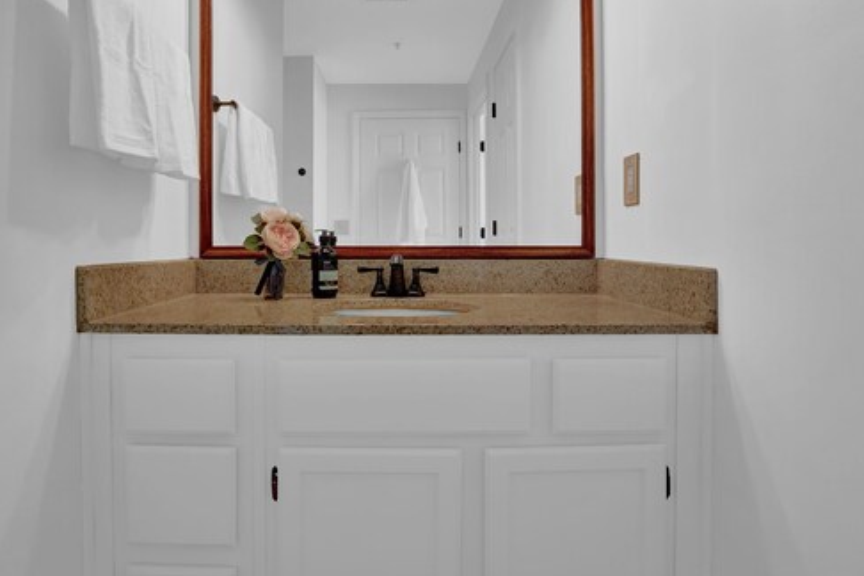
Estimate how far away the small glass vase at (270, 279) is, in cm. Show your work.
Edge pixels: (271, 259), (270, 300)
True size ≈ 11.2 cm
Size in pixels = √((271 − 270)² + (300 − 259)²) = 41 px
Focal length ≈ 610 px
Distance from the camera = focal length × true size / size in pixels = 610 × 11.2 / 41 = 166.6 cm
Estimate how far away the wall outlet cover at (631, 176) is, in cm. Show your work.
Edge pixels: (631, 154), (631, 207)
True size ≈ 13.8 cm
Size in pixels = 207 − 154 = 53 px
Distance from the camera = focal length × true size / size in pixels = 610 × 13.8 / 53 = 158.8 cm
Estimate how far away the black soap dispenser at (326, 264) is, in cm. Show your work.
Edge pixels: (325, 229), (325, 299)
True size ≈ 19.4 cm
Size in pixels = 299 − 229 = 70 px
Distance from the camera = focal length × true size / size in pixels = 610 × 19.4 / 70 = 169.1 cm
